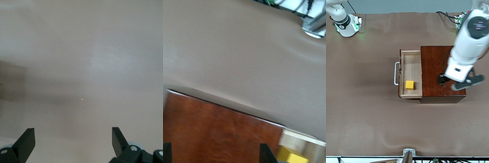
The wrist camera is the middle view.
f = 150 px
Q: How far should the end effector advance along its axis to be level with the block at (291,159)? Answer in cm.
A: About 18.9 cm.
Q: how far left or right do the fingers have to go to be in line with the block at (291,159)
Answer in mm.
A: Right by 173 mm.
